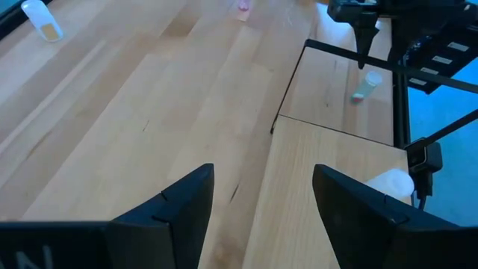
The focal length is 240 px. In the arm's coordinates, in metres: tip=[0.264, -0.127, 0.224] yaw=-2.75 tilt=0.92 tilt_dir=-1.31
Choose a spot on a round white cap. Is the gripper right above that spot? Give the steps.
Round white cap: pixel (374, 77)
Going straight down, the gripper lands at: (219, 249)
Gap right in the picture ≈ 0.240 m
Gap up in the picture ≈ 0.256 m
Picture right, in the arm's axes = (cos(yaw), sin(yaw)) = (cos(-2.75), sin(-2.75)) = (-0.924, -0.382)
Picture up, in the arm's axes = (-sin(yaw), cos(yaw)) = (0.382, -0.924)
Move = gap right · picture right + gap up · picture up = 0.240 · (-0.924, -0.382) + 0.256 · (0.382, -0.924) = (-0.124, -0.328) m
New position = tip + move = (0.264, -0.127) + (-0.124, -0.328) = (0.140, -0.455) m
Length of the move = √((-0.124)² + (-0.328)²) = 0.351 m
Lined up (within 0.02 m)? 0.351 ≥ 0.02, so no
